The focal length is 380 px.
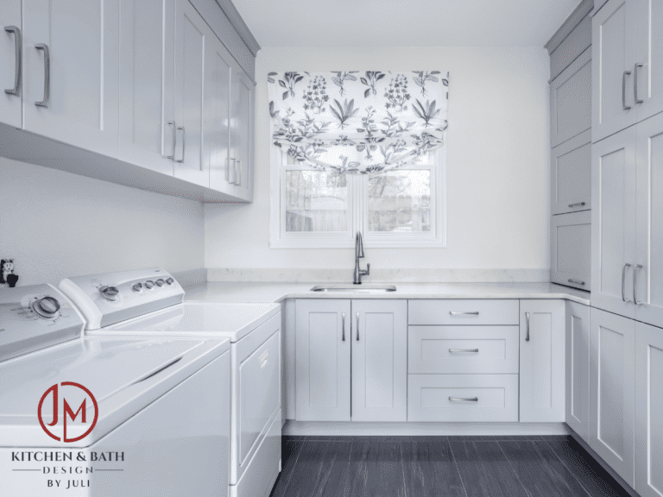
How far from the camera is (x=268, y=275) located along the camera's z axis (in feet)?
9.44

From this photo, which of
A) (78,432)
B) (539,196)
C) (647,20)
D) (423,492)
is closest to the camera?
(78,432)

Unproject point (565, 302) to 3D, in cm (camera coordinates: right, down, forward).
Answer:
(135, 31, 208)

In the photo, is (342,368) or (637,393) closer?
(637,393)

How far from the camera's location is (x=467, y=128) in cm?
271

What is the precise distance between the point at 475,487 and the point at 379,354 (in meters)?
0.79

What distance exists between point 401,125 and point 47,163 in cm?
201

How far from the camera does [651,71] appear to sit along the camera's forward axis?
137 centimetres

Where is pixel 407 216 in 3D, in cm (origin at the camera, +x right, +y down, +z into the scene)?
(57, -24, 279)

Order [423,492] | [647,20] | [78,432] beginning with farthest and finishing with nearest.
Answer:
[423,492], [647,20], [78,432]

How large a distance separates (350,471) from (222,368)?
112cm

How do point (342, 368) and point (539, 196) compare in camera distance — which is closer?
point (342, 368)

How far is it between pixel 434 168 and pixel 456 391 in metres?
1.54

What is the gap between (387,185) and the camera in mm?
2809

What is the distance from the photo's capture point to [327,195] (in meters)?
2.87

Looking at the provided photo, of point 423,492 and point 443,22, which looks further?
point 443,22

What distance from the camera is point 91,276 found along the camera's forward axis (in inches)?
59.2

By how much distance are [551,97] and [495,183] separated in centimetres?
71

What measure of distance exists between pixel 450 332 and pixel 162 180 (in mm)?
1676

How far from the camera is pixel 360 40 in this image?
106 inches

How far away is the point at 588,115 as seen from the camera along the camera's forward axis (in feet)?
6.84

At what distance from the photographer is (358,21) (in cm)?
245

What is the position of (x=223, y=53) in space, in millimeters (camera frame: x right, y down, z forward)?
(-601, -1102, 2245)
